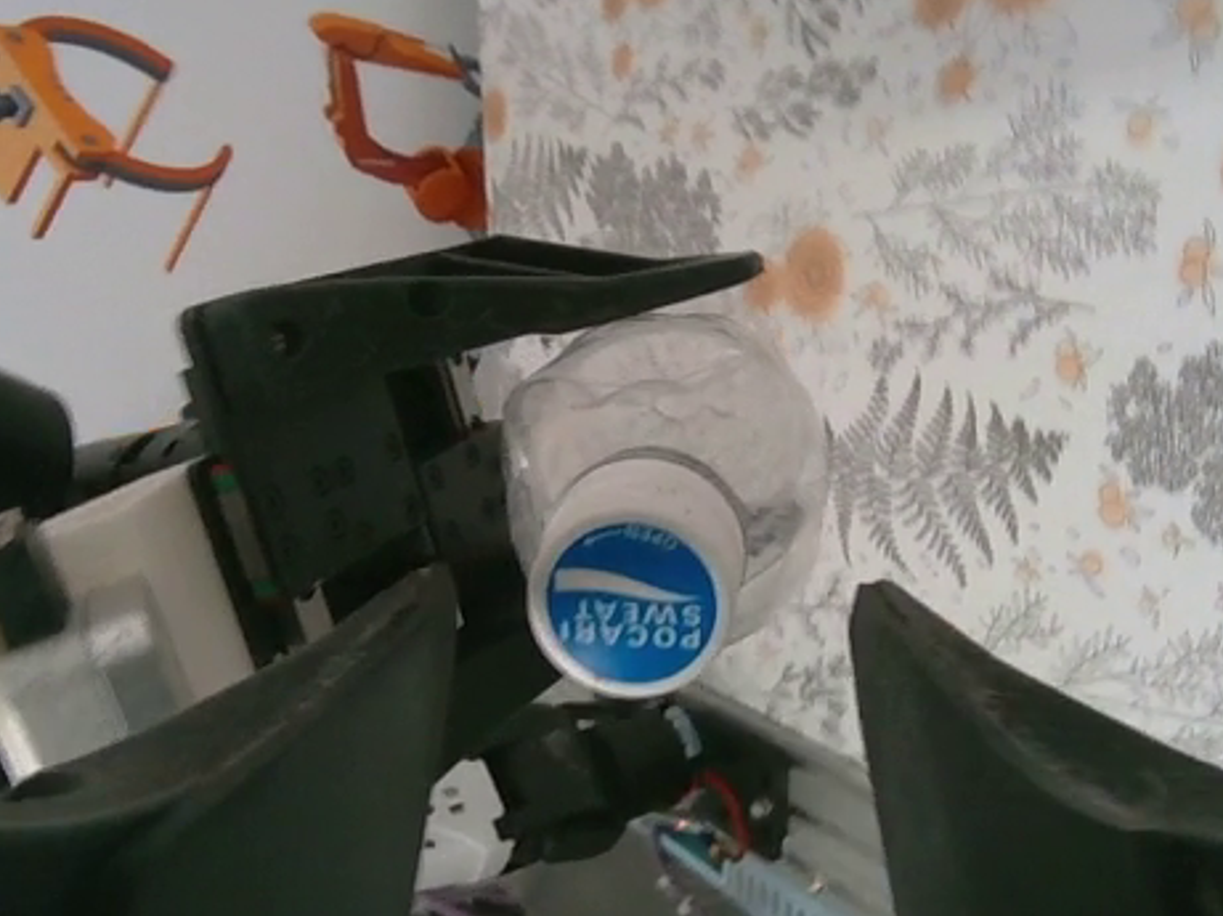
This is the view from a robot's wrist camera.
the white cap near (638,569) - width:
1.1 in
the bottle near (667,471) distance from lens:
6.1 in
